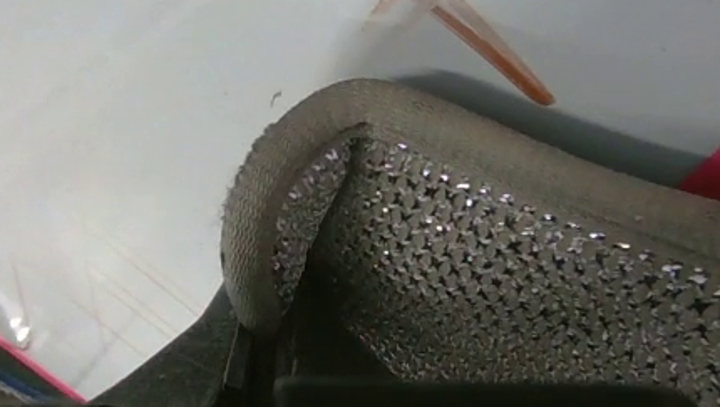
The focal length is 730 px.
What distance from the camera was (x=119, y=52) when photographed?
141 mm

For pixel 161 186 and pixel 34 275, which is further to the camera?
pixel 34 275

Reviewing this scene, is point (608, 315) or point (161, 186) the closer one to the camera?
point (608, 315)

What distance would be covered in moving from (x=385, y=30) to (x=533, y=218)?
34mm

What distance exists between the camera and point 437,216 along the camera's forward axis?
0.352ft

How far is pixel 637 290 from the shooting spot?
9.9 centimetres

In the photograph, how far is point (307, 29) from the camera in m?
0.114

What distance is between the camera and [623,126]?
0.097 meters

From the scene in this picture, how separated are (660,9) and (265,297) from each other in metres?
0.066

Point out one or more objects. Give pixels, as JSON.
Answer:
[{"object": "mesh cloth", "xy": [660, 307]}]

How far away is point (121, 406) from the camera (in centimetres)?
7.4

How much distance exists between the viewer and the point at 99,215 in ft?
0.631

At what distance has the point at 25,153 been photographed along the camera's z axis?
0.189 meters

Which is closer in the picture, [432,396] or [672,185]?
[432,396]

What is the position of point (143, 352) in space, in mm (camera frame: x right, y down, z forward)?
(-74, 50, 243)

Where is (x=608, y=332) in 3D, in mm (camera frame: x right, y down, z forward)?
(35, 18, 105)

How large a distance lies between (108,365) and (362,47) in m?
0.206

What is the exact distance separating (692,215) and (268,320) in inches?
2.28
